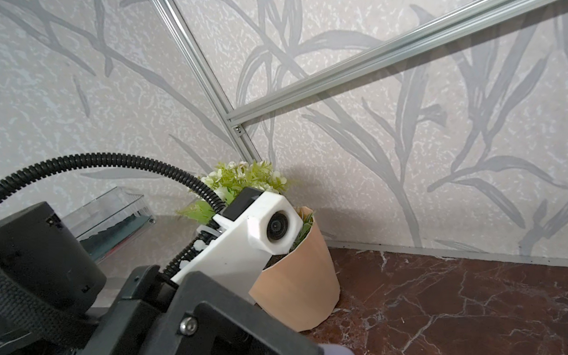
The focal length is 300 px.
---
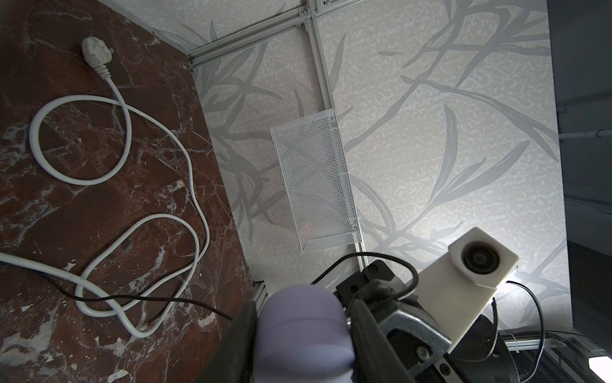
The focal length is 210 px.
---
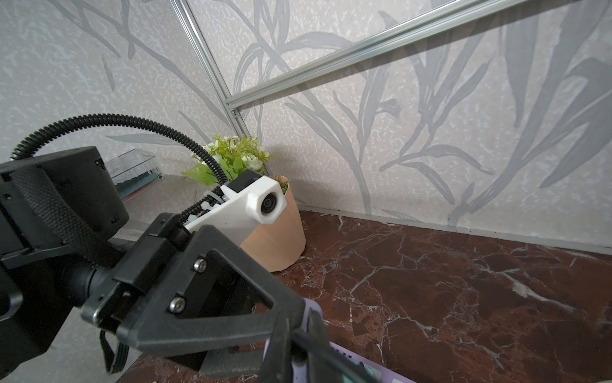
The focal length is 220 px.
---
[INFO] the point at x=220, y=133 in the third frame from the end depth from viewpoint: 821mm
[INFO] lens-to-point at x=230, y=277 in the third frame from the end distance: 193mm
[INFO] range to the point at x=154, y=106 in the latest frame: 590mm
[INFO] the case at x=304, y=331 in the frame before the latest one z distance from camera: 72mm
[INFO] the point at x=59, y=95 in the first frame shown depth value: 622mm
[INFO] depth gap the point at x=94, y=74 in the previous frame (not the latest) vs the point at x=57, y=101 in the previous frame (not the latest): 60mm
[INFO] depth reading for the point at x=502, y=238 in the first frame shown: 502mm
